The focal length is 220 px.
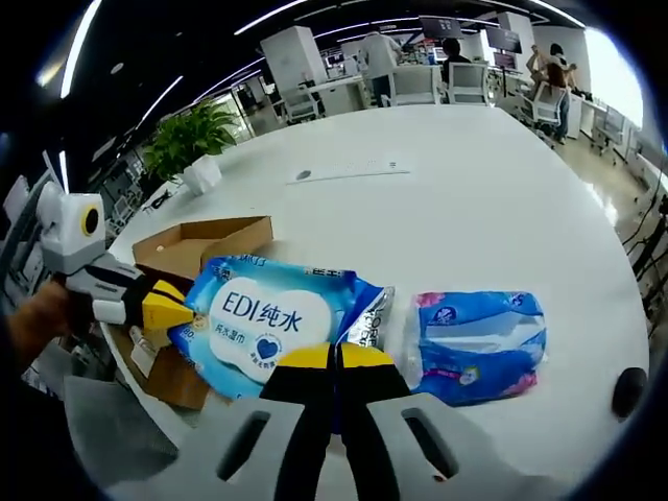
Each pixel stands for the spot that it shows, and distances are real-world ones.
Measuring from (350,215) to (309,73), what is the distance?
219.80 inches

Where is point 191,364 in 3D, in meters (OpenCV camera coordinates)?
(-0.116, 0.096, 0.132)

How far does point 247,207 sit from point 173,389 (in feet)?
1.388

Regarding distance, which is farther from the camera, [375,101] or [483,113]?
[375,101]

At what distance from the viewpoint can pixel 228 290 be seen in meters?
0.169

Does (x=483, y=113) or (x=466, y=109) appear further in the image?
(x=466, y=109)

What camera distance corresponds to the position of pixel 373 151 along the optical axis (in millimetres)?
502

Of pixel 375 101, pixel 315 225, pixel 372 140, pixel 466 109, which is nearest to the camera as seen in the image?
pixel 315 225

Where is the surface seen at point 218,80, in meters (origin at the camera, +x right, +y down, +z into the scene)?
(-3.337, -4.770, 4.303)

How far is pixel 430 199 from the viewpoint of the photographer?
329 mm

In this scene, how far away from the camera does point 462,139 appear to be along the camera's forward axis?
448 millimetres

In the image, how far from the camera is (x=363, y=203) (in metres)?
0.370

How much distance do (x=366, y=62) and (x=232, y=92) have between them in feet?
16.368

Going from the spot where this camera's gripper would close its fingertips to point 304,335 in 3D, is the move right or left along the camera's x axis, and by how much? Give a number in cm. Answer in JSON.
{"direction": "left", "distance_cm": 3.1}

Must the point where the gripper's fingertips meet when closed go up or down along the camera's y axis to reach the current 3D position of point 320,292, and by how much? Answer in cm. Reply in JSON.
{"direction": "up", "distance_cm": 2.3}

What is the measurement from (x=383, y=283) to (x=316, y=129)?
74.2cm

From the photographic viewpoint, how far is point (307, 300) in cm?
14.9

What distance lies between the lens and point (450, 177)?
354 mm

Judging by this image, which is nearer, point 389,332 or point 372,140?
point 389,332

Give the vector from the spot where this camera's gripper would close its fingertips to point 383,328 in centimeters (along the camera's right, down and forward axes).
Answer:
(4.0, 3.1, 9.0)

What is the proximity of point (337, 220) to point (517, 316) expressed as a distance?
291 mm

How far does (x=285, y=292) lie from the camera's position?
157mm

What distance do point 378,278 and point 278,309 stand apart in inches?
5.76

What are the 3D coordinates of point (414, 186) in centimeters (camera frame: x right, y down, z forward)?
(14.2, -10.8, 36.4)

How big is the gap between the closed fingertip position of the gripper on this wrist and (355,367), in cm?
4.6

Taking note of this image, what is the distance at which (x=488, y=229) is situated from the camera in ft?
0.840

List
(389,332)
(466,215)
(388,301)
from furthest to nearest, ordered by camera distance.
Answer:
(466,215), (388,301), (389,332)
